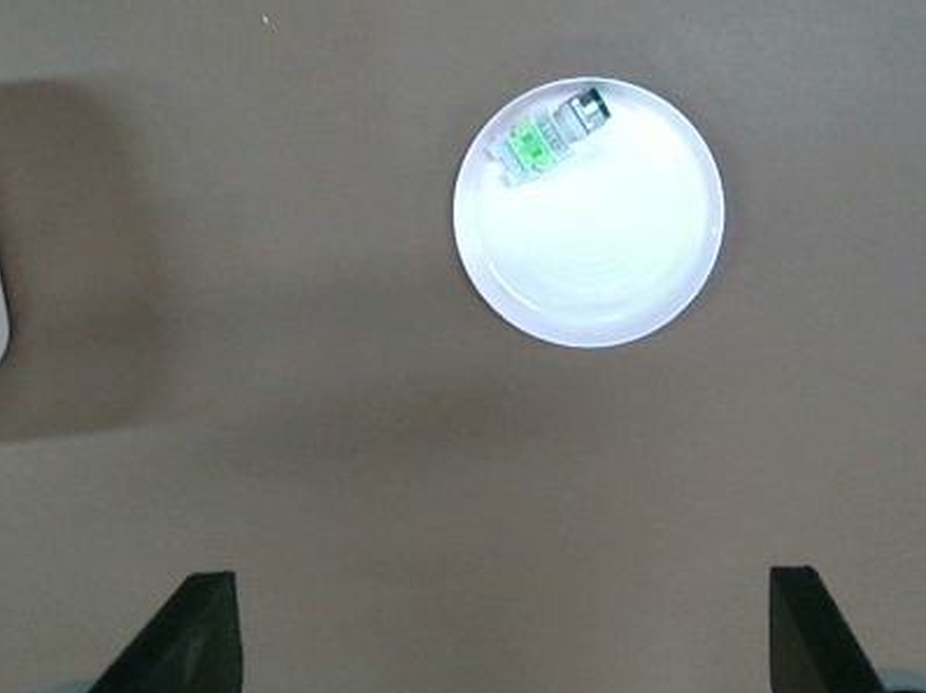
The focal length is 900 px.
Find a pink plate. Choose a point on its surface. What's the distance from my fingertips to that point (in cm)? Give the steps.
Where the fingertips would meet: pixel (504, 587), depth ≈ 16.4 cm
Pink plate: pixel (594, 268), depth ≈ 63.4 cm
Forward = object depth - fingertip depth = 63.4 - 16.4 = 47.0 cm
Right of the fingertips ≈ 3.2 cm
Down from the fingertips ≈ -5.3 cm
Straight-line distance = √(forward² + right² + down²) = √(47.0² + 3.2² + (-5.3)²) = 47.4 cm
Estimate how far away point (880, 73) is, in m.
0.611
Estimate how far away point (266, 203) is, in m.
0.638
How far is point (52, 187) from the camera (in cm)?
64.2
